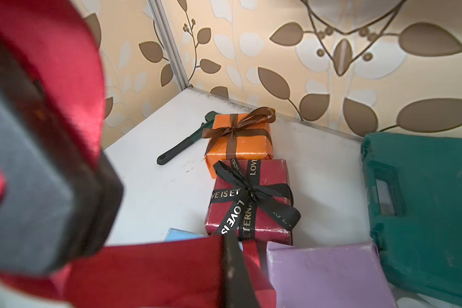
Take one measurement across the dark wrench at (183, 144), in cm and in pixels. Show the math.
Actual size ≈ 22.6 cm
Edge pixels: (160, 165), (217, 114)
Size in pixels = √((217 − 160)² + (165 − 114)²) = 76 px
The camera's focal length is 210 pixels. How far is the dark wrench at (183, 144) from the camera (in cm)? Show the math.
Depth = focal length × actual size / size in pixels = 210 × 22.6 / 76 = 62.4 cm
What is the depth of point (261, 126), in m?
0.486
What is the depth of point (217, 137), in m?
0.478
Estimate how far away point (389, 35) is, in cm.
36.8
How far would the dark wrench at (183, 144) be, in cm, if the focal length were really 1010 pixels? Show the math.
Depth = focal length × actual size / size in pixels = 1010 × 22.6 / 76 = 300.3 cm
